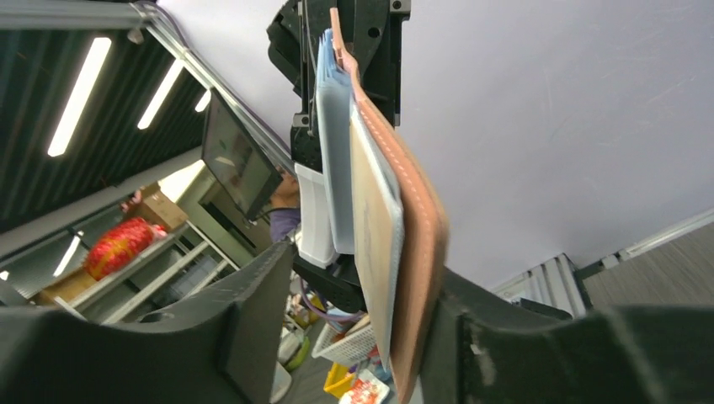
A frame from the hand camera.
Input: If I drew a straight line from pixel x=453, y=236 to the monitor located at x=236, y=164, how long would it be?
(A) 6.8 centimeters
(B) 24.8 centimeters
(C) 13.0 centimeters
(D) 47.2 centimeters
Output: D
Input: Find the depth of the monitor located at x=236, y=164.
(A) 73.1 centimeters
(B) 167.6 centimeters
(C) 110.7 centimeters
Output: A
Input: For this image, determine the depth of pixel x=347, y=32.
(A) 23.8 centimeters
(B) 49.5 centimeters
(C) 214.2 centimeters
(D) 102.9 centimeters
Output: A
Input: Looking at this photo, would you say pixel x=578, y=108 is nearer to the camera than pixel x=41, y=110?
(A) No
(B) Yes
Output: B
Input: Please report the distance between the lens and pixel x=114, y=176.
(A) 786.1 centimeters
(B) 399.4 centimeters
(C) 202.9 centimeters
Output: B
